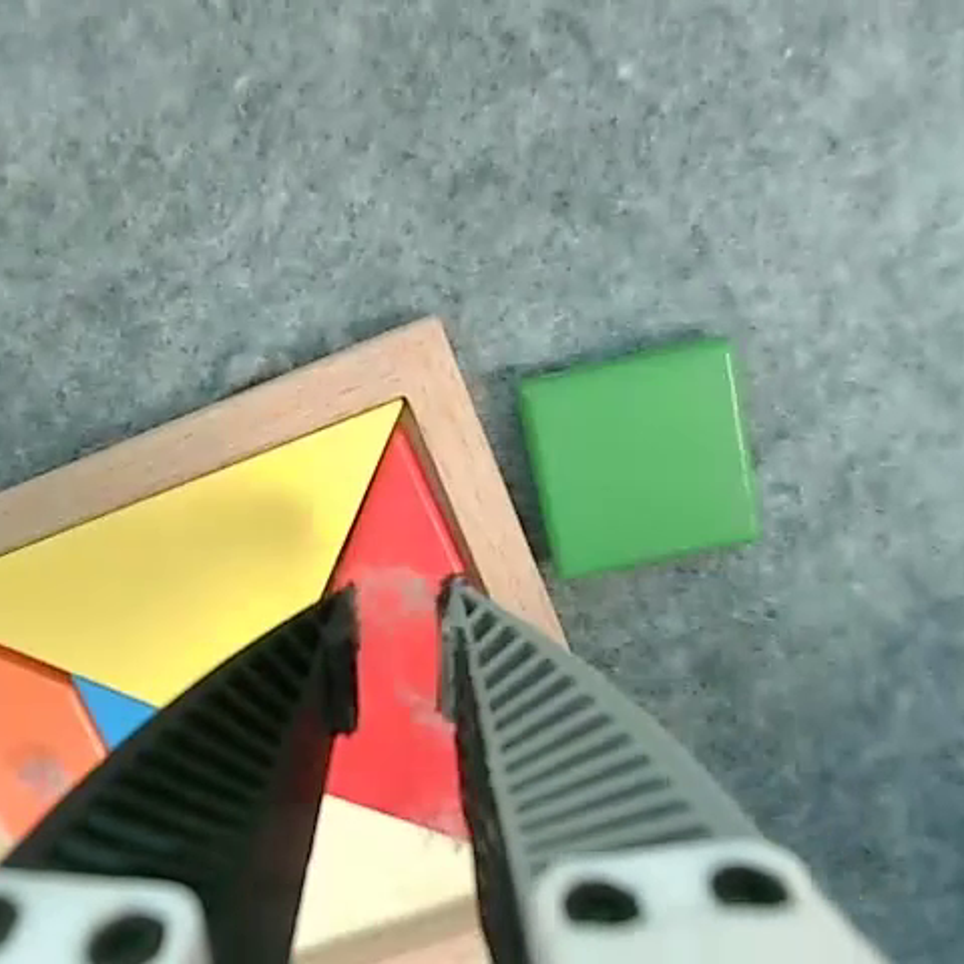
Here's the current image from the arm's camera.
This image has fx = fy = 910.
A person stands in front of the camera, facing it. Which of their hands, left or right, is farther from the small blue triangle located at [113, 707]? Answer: Left.
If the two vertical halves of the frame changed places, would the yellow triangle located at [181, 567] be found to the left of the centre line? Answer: No.
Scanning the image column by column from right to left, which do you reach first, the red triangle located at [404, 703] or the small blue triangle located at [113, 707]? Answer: The red triangle.
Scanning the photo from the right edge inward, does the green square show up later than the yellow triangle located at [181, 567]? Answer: No.
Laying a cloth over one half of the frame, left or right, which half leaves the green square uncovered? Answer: Left.
